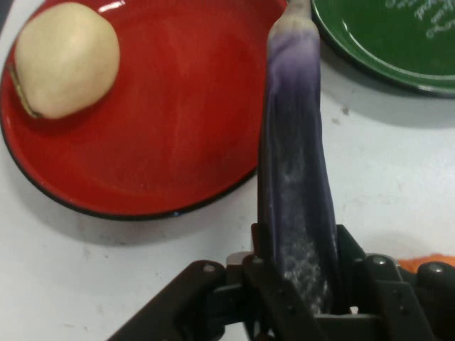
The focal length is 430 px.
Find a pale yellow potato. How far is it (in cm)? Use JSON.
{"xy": [66, 58], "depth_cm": 31.1}
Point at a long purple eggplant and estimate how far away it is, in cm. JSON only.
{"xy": [295, 163], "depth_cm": 17.2}
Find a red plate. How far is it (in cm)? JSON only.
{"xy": [178, 121], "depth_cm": 35.1}
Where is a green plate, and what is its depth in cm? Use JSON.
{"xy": [398, 42], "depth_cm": 35.2}
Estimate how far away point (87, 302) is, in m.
0.311
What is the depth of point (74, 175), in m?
0.337
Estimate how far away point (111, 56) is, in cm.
34.0
